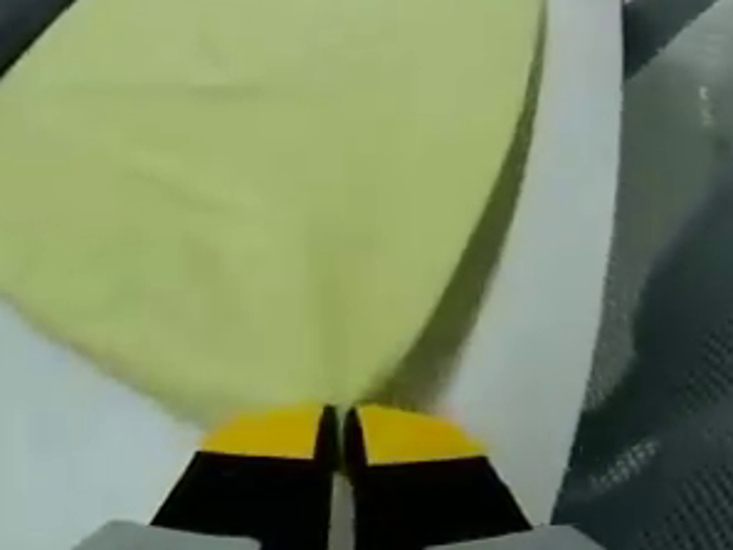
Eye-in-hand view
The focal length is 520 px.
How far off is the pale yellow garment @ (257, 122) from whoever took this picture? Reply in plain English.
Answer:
Approximately 21.3 cm.
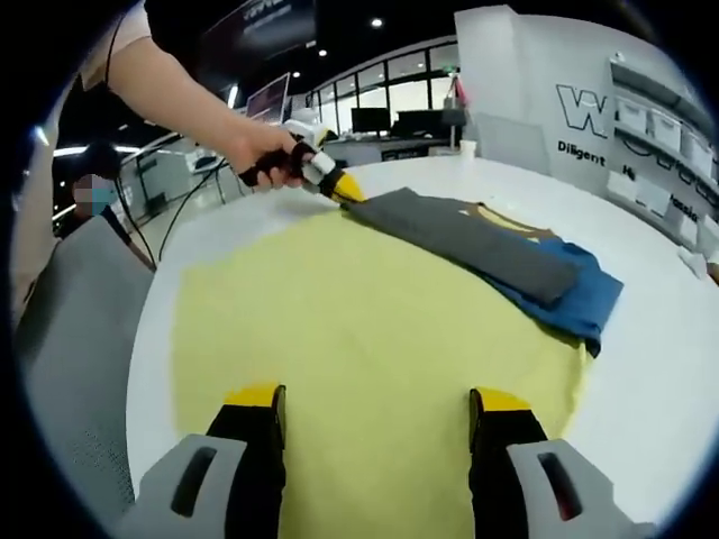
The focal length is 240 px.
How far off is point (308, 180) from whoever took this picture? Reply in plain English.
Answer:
Approximately 31.5 cm.
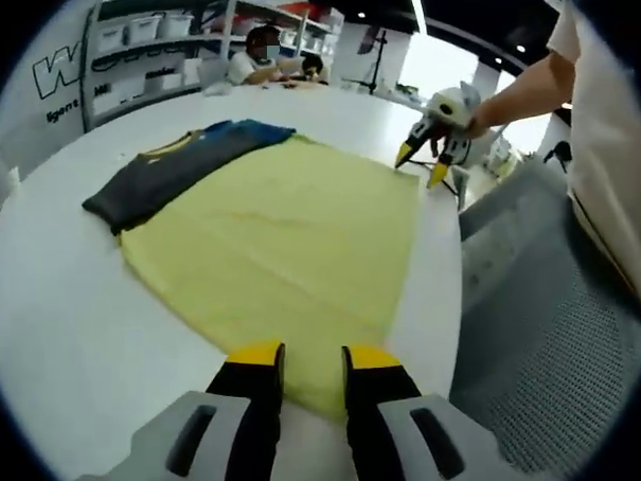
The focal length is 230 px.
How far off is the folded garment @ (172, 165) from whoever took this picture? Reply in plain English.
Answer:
Approximately 26.6 cm.
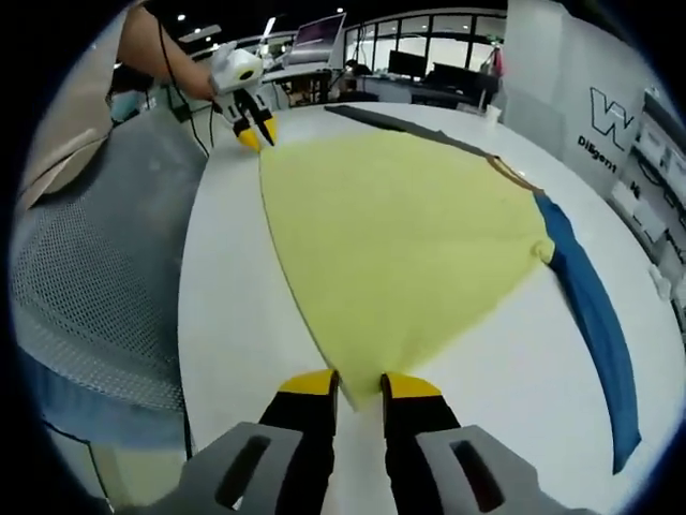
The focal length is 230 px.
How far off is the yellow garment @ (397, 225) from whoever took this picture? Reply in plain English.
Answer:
Approximately 20.4 cm.
